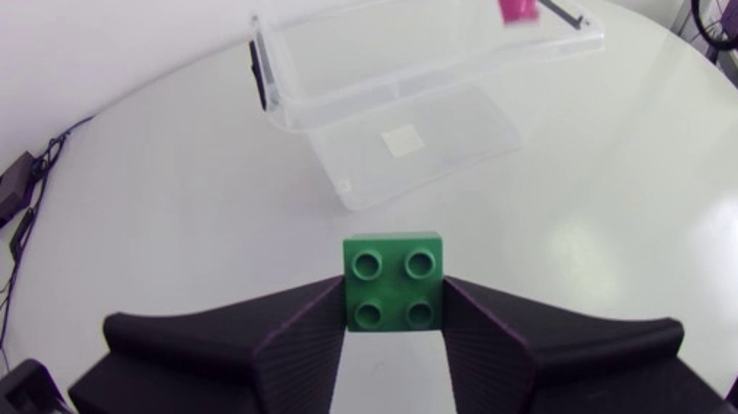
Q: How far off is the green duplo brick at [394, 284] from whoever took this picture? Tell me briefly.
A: Somewhere near 0.097 meters.
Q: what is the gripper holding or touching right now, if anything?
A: it's holding a green toy brick between its two black fingers.
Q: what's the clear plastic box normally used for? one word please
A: storage
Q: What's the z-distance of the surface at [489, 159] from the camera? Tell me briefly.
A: Roughly 0.355 meters from the viewpoint.
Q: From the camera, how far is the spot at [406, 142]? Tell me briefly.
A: Its depth is about 0.376 meters.
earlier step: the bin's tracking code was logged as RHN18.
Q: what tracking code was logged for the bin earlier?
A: it was RHN18
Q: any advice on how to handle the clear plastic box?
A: lift it gently with support on both sides so it doesn't tip over.
